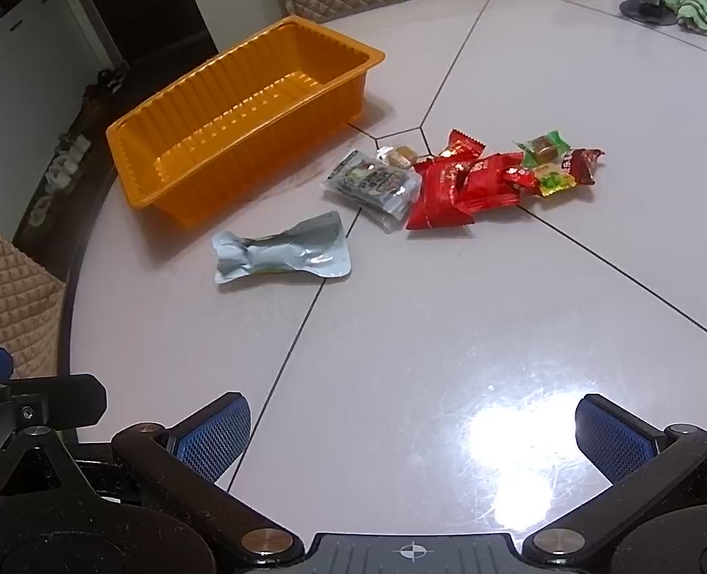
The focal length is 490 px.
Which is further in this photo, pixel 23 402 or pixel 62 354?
pixel 62 354

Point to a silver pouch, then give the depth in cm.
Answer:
(284, 251), 38.3 cm

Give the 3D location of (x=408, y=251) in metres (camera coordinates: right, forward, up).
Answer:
(0.042, 0.379, 0.028)

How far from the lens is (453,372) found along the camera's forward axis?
31.1cm

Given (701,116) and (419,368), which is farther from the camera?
(701,116)

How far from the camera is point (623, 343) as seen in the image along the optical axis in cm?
28.5

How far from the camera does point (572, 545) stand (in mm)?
54

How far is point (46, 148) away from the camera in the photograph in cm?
220.6

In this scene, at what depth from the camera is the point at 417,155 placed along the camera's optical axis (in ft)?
1.39

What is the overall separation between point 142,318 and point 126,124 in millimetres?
260

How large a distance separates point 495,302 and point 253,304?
18.7 centimetres

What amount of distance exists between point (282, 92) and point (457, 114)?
23.1cm

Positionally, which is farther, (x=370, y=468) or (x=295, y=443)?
(x=295, y=443)

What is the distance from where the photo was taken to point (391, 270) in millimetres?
373

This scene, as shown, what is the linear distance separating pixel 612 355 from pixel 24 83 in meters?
2.81

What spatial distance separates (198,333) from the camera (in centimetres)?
39.0

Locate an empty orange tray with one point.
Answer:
(241,118)

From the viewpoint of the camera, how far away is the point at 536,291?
0.33 metres

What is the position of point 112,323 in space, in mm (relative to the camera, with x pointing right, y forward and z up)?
(-227, 427, -35)

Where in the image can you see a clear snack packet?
(374, 181)
